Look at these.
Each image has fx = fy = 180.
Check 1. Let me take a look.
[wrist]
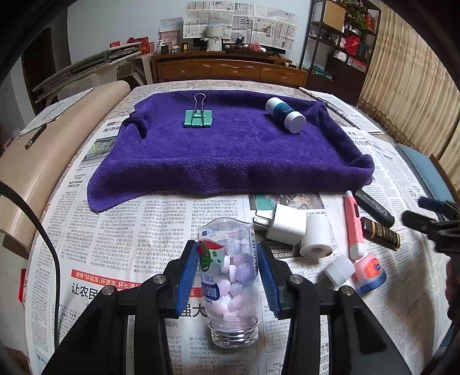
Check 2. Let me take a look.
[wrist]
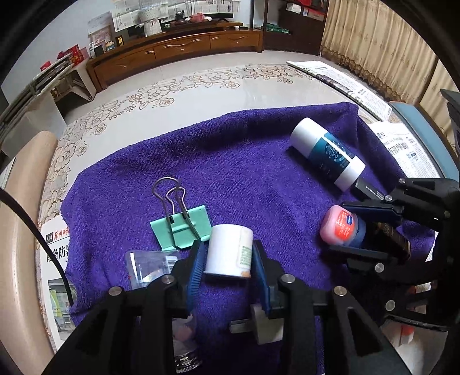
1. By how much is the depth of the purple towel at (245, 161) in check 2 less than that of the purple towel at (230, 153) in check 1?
2.0 inches.
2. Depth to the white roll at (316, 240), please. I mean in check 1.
About 5.0 inches.
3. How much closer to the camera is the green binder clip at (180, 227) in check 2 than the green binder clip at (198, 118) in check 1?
5.0 inches.
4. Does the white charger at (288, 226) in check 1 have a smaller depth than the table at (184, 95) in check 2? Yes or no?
Yes.
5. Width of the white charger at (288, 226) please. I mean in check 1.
About 1.2 inches.
